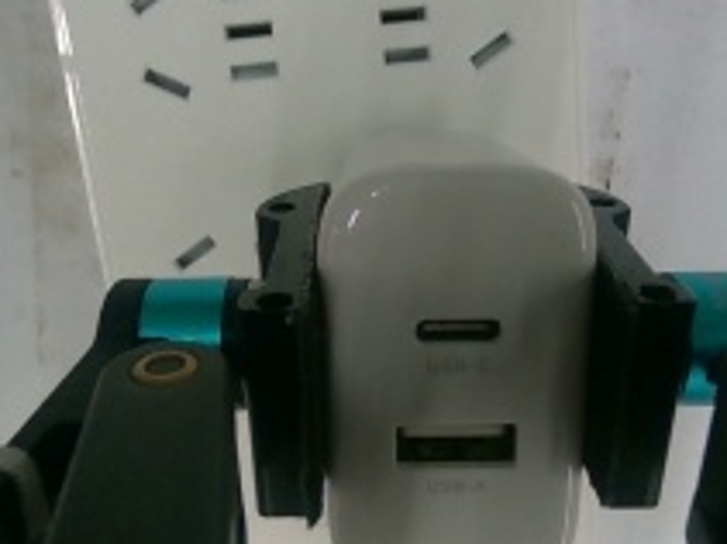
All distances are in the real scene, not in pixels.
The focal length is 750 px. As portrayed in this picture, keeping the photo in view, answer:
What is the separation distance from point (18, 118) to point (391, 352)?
0.339 feet

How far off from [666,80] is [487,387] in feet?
0.339

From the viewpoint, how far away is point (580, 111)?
5.10 inches

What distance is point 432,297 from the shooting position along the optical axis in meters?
0.086

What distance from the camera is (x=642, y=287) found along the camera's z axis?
81mm

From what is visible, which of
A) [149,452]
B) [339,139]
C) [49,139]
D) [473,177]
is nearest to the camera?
[149,452]

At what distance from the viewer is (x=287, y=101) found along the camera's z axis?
0.410 feet

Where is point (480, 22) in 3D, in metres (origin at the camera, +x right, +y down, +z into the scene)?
(0.019, -0.041, 0.125)

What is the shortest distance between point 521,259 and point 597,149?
0.284 ft

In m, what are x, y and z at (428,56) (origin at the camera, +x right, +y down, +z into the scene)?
(0.011, -0.036, 0.125)

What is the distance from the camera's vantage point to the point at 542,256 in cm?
8.6

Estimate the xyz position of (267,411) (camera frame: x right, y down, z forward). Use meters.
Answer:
(-0.010, 0.015, 0.080)

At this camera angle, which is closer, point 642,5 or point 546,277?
point 546,277

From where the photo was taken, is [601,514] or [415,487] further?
[601,514]

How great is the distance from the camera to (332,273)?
87 mm

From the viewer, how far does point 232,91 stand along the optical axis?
124mm

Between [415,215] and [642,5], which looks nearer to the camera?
[415,215]

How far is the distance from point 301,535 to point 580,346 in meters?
0.076

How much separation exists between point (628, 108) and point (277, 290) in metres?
0.110

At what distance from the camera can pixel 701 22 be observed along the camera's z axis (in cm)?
15.8

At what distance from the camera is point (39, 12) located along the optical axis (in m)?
0.146

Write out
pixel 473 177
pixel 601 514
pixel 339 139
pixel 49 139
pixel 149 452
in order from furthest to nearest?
pixel 601 514 > pixel 49 139 > pixel 339 139 > pixel 473 177 > pixel 149 452

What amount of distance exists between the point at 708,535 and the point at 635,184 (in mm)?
104
